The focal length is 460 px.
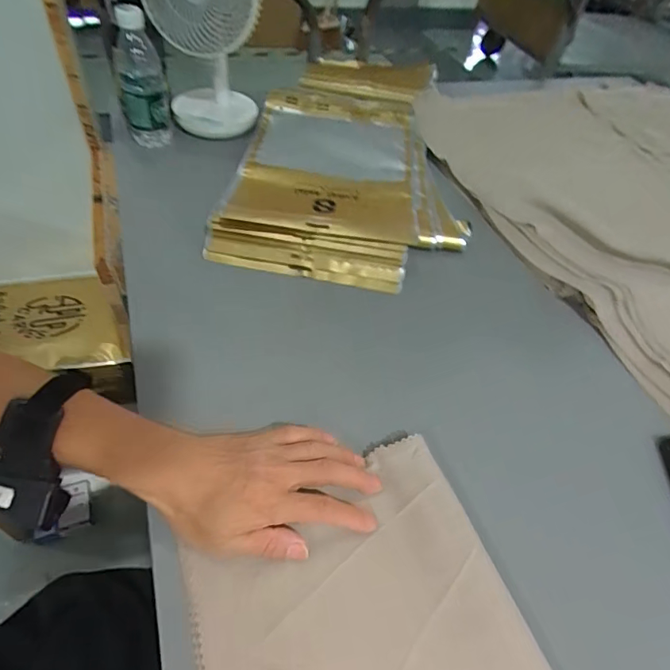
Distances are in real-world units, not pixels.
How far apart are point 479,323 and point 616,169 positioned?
248 millimetres

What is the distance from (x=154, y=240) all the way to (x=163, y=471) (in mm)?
743

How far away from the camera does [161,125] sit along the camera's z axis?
0.696 meters

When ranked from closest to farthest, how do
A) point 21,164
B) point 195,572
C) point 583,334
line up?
point 195,572, point 583,334, point 21,164

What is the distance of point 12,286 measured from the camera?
0.855 m

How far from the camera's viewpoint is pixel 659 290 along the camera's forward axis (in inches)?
21.21

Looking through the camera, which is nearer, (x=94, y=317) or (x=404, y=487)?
(x=404, y=487)

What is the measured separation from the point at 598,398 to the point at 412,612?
1.109 feet

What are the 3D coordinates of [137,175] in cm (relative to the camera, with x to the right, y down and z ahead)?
(-34.7, -28.0, 81.0)

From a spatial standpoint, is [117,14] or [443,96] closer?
[117,14]

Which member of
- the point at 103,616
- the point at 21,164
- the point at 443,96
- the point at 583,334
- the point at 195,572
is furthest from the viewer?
the point at 443,96

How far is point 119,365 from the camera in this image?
76.0 cm

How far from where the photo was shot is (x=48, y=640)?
1.333 feet

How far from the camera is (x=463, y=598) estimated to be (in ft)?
1.099

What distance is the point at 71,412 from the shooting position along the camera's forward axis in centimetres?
33.6

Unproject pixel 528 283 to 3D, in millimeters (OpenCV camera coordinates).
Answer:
(244, -66, 581)

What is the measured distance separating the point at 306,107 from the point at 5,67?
17.76 inches

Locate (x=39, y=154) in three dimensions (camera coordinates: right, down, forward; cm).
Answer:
(-50.0, -30.5, 77.9)

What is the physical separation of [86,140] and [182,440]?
21.71 inches

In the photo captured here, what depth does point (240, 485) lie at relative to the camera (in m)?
0.347

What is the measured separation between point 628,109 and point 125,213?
101.1cm

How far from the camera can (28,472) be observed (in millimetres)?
329

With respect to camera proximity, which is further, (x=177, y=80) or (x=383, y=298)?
(x=177, y=80)
